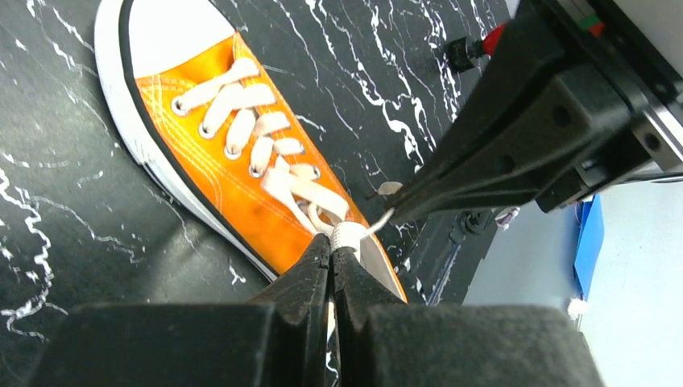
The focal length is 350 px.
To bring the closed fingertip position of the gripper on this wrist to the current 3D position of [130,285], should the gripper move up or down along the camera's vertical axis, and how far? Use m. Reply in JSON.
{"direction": "down", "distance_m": 0.031}

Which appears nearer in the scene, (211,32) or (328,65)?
(211,32)

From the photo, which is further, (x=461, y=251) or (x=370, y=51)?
(x=461, y=251)

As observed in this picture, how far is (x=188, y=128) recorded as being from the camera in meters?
0.180

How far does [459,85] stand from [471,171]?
331 millimetres

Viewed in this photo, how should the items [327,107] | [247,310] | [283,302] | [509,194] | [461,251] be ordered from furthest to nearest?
1. [461,251]
2. [327,107]
3. [509,194]
4. [283,302]
5. [247,310]

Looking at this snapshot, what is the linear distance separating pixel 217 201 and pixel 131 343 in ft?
0.556

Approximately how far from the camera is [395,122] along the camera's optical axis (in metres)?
0.353

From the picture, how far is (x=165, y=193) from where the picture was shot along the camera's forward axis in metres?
0.205

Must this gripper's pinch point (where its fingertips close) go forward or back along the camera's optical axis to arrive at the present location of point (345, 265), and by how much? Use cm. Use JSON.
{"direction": "back", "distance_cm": 4.5}

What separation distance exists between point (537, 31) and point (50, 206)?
0.736 ft

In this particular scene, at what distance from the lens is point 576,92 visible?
0.108 metres

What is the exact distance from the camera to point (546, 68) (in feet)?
0.389

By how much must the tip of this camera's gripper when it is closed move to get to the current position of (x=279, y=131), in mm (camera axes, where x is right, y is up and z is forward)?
(-29, 54, 47)

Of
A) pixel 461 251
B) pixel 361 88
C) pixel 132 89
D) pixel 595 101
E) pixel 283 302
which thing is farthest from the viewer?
pixel 461 251

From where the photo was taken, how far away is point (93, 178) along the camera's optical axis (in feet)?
0.596

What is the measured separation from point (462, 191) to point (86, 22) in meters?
0.213

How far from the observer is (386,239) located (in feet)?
1.103

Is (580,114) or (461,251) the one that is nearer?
(580,114)

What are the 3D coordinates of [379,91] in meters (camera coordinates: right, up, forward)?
(0.043, 0.103, 0.339)

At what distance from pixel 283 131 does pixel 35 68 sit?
0.123 meters

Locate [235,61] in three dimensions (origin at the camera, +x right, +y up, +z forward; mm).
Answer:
(-54, 73, 187)

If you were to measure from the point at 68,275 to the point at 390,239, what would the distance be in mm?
251

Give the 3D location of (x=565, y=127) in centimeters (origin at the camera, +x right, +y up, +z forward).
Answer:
(7.7, 2.3, 11.4)

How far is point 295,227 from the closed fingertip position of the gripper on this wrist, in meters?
0.067

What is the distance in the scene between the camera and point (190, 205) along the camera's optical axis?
0.646 ft

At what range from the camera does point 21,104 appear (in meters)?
0.164
